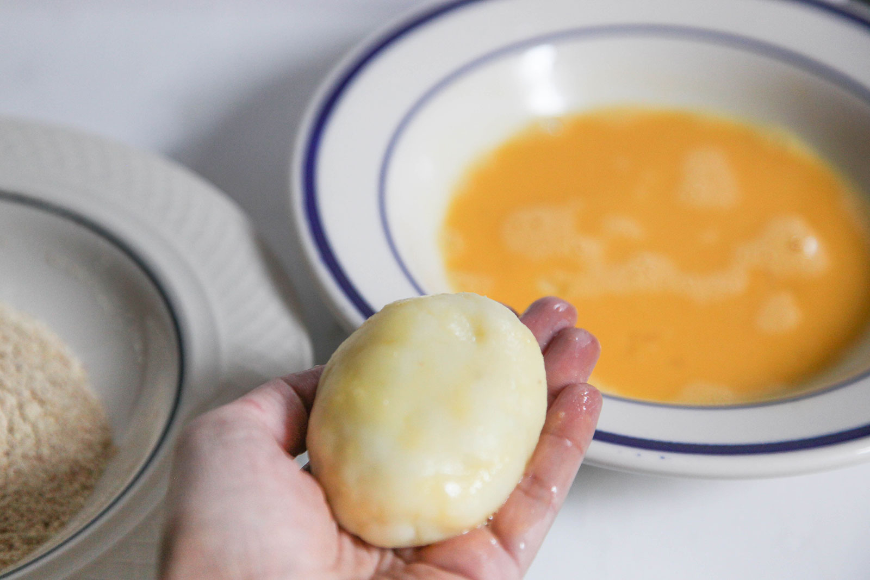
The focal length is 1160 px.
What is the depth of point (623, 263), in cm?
53.2
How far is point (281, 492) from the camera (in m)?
0.357
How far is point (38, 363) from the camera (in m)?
0.478
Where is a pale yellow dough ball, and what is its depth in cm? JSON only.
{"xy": [427, 419], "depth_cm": 36.9}
